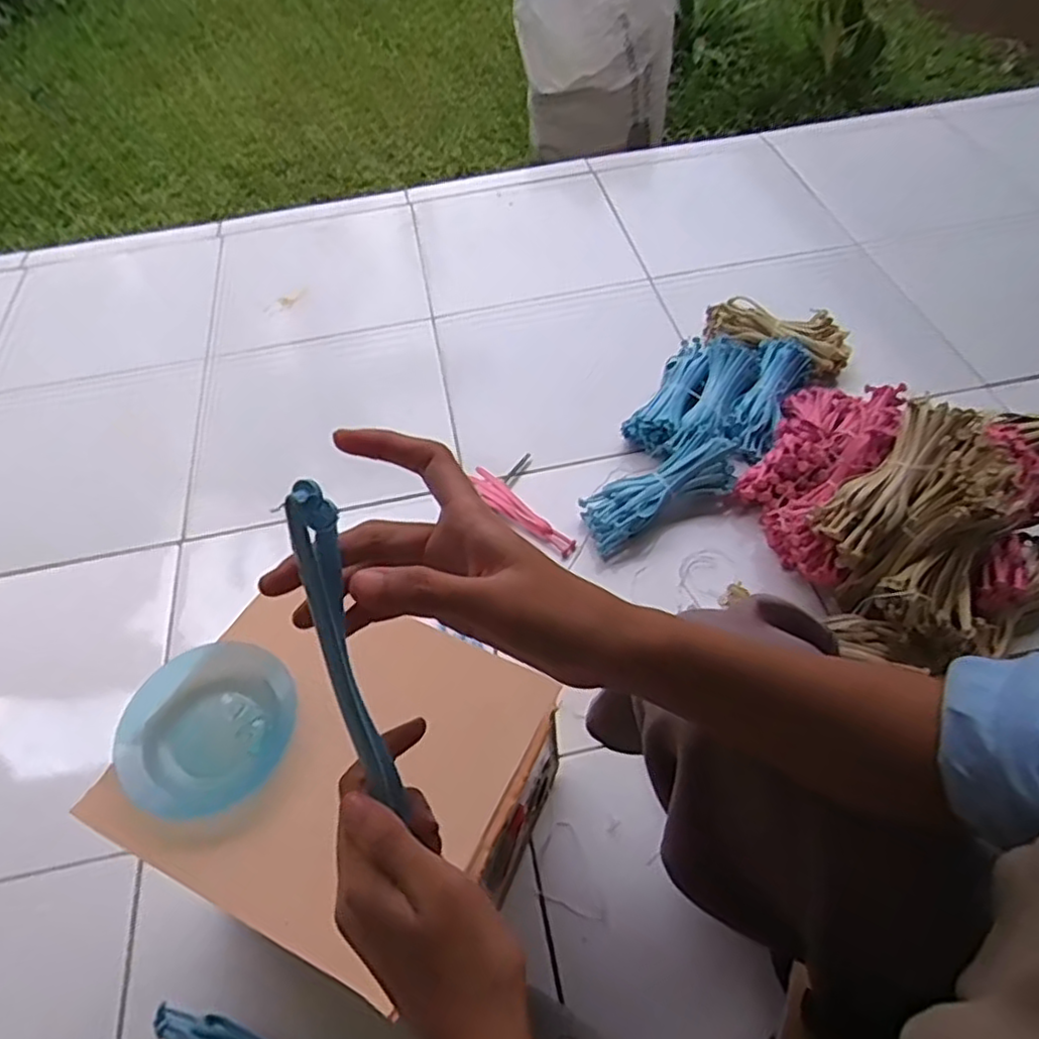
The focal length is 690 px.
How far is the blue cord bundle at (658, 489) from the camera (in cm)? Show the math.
Edges: (587, 533), (737, 450)
Actual span ≈ 22.4 cm
Span in the image = √((737 − 587)² + (533 − 450)²) = 171 px
Depth = focal length × actual span / span in the image = 690 × 22.4 / 171 = 90.4 cm
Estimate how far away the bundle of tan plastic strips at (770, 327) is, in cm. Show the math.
Edges: (707, 308), (849, 360)
Actual span ≈ 23.5 cm
Span in the image = √((849 − 707)² + (360 − 308)²) = 151 px
Depth = focal length × actual span / span in the image = 690 × 23.5 / 151 = 107.4 cm
